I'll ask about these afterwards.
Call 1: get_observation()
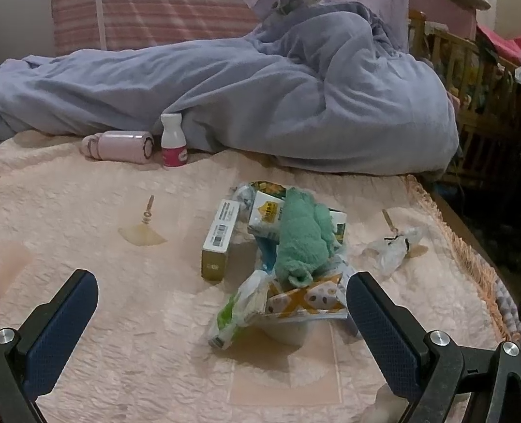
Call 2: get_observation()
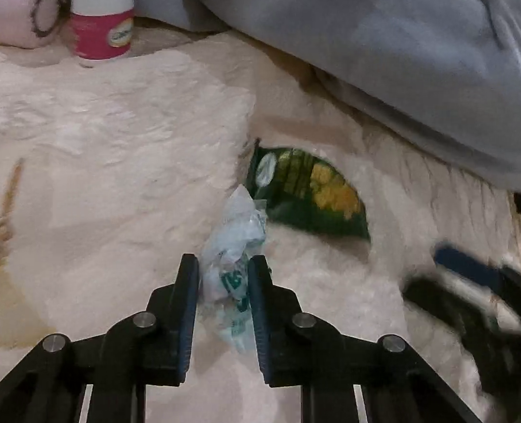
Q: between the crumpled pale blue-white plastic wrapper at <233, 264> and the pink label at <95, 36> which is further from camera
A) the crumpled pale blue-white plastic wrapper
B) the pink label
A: B)
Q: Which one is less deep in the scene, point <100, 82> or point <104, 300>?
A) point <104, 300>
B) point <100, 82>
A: A)
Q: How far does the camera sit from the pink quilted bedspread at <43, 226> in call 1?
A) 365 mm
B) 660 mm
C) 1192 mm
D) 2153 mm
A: A)
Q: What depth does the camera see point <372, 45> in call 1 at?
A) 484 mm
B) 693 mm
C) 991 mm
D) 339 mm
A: A)
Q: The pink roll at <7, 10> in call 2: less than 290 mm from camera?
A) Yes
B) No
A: A)
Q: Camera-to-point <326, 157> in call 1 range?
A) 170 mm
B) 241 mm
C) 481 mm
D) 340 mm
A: C)
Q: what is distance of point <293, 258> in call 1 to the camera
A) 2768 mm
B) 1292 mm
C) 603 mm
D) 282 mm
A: D)
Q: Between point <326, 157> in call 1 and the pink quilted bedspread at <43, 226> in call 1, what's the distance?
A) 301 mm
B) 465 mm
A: B)
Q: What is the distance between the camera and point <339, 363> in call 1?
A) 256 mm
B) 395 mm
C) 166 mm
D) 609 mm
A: A)
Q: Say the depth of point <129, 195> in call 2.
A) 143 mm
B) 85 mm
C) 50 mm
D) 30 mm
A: A)
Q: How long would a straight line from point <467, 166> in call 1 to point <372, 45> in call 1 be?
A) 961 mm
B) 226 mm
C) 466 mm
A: A)
